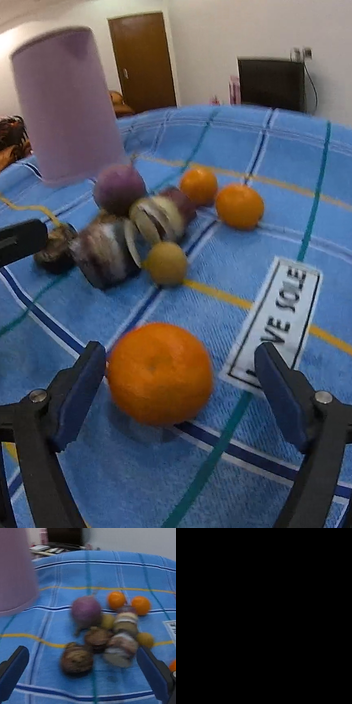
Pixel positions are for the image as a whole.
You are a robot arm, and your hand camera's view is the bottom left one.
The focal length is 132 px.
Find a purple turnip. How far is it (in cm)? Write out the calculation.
Position in the image: (86, 611)
Edge pixels: (83, 596), (89, 627)
Span in pixels = √((89 − 83)² + (627 − 596)²) = 32 px
Physical span ≈ 4.6 cm
Distance = focal length × physical span ÷ span in pixels = 132 × 4.6 ÷ 32 = 19.0 cm
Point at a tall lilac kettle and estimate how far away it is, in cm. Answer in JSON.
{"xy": [0, 559], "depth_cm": 18.2}
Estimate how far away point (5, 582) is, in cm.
20.9
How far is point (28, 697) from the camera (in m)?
0.12
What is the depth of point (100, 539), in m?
1.52
